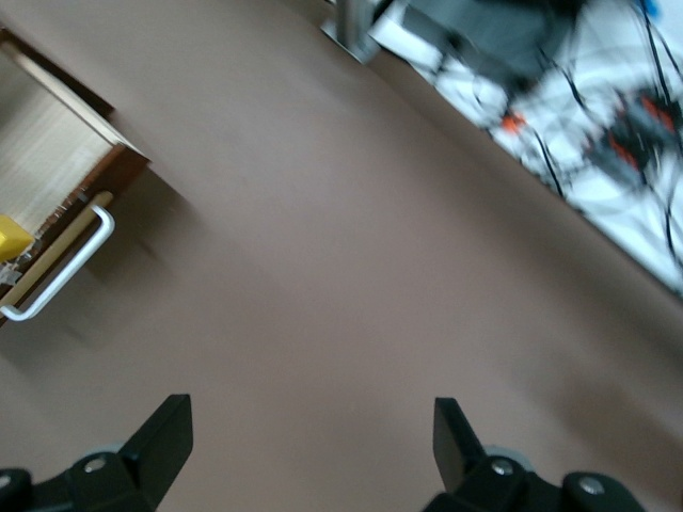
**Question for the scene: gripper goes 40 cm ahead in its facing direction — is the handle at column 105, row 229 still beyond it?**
no

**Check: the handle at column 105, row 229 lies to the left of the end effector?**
yes

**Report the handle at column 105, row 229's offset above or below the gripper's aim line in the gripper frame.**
up 5.4 cm

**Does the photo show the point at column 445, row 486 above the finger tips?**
no

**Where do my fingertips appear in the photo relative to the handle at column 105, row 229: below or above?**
below

